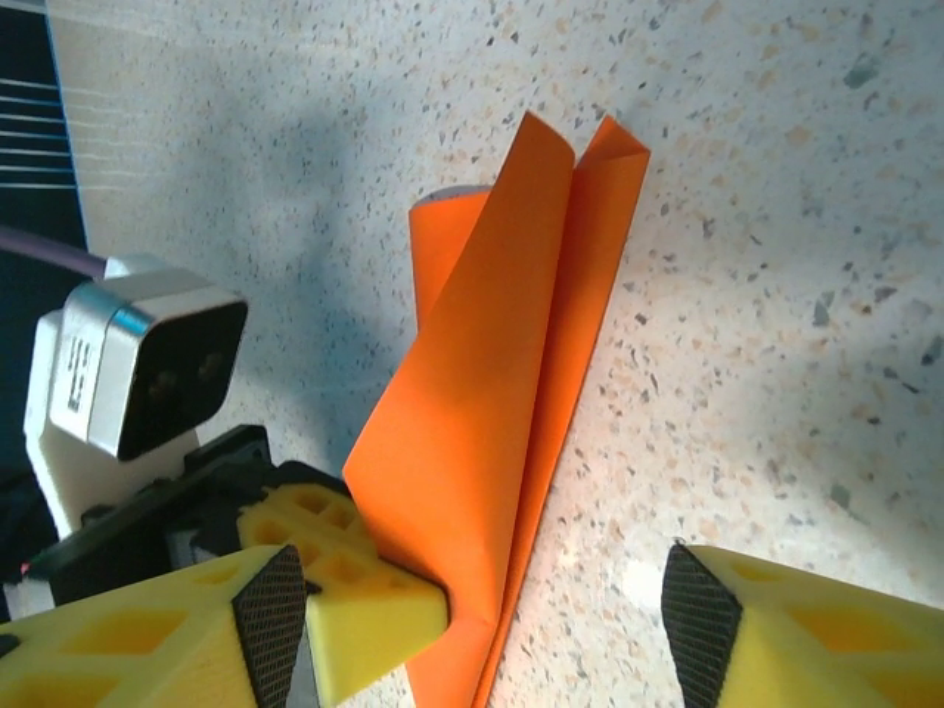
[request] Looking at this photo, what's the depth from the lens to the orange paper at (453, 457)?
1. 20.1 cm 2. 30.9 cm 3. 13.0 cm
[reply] 3. 13.0 cm
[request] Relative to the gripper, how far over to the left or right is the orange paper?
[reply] 0.6 cm to the left
